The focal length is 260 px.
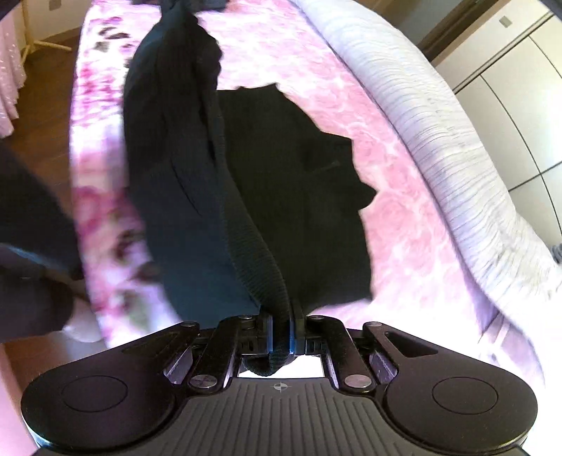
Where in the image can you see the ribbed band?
(245,224)

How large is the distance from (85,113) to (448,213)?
83.5 centimetres

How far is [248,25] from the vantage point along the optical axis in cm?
55.6

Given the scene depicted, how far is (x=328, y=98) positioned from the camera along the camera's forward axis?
56.5 cm

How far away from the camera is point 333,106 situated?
562mm

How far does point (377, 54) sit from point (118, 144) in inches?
29.56

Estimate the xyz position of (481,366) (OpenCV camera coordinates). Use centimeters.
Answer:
(5.3, 3.3, 5.0)

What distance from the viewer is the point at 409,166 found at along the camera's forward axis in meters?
0.60

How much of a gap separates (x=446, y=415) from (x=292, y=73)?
0.69 metres

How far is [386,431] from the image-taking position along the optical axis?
0.04 m

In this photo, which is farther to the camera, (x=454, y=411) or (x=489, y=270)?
(x=489, y=270)

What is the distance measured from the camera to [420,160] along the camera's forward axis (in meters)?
0.62

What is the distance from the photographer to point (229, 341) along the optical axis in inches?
2.93

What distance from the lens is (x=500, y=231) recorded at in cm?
54.1

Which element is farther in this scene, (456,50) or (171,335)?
(456,50)

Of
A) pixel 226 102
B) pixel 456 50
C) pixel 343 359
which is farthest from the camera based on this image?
pixel 456 50

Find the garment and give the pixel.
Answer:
(299,196)

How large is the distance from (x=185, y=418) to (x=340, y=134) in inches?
22.98

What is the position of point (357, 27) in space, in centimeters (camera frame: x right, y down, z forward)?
(24.3, -72.7, 62.9)
